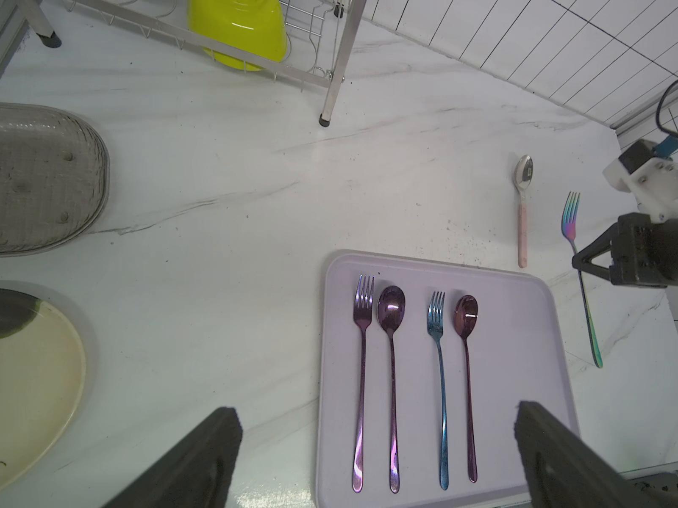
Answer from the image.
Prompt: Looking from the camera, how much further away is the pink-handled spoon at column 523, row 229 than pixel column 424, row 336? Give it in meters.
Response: The pink-handled spoon at column 523, row 229 is farther by 0.104 m.

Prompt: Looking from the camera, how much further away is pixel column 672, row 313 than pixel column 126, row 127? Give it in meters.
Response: Pixel column 672, row 313 is farther by 0.216 m.

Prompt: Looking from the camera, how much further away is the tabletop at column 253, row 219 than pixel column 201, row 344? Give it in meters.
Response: The tabletop at column 253, row 219 is farther by 0.051 m.

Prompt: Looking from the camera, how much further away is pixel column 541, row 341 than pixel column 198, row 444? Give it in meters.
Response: Pixel column 541, row 341 is farther by 0.341 m.

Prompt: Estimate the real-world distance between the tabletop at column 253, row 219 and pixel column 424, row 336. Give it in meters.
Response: Somewhere around 0.259 m.

